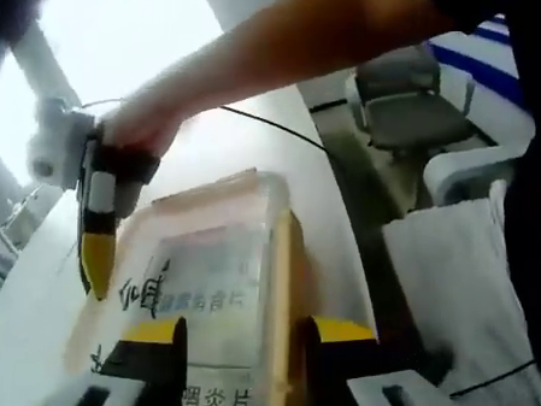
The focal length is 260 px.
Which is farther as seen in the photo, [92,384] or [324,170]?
[324,170]

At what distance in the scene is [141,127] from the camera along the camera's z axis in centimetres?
18.8

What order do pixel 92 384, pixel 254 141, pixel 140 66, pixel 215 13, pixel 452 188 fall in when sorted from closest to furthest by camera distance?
pixel 92 384 → pixel 452 188 → pixel 254 141 → pixel 215 13 → pixel 140 66

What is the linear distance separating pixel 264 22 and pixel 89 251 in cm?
22.2

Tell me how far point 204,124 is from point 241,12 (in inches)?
62.30

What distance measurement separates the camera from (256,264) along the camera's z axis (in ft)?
0.575

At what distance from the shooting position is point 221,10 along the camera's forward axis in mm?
1587

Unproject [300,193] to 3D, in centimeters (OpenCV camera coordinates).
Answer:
(3.6, -1.2, 30.7)

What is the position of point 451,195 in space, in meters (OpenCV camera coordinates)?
(0.311, -0.013, 0.357)

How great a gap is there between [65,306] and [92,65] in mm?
2589

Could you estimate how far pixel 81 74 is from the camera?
1.845 meters

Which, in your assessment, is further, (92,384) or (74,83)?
(74,83)

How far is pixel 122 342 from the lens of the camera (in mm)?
78

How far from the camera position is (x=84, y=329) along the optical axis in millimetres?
137

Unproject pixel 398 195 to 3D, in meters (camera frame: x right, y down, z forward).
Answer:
(0.639, -0.036, 1.161)

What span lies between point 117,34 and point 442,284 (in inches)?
106.34

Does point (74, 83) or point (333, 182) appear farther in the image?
point (74, 83)

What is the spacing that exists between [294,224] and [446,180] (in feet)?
1.100

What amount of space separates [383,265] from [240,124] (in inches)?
17.00

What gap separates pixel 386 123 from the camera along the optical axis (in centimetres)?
101.2

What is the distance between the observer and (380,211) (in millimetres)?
1143

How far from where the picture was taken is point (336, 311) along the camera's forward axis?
18.3 centimetres

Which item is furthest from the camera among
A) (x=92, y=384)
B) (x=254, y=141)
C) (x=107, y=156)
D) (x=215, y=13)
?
(x=215, y=13)
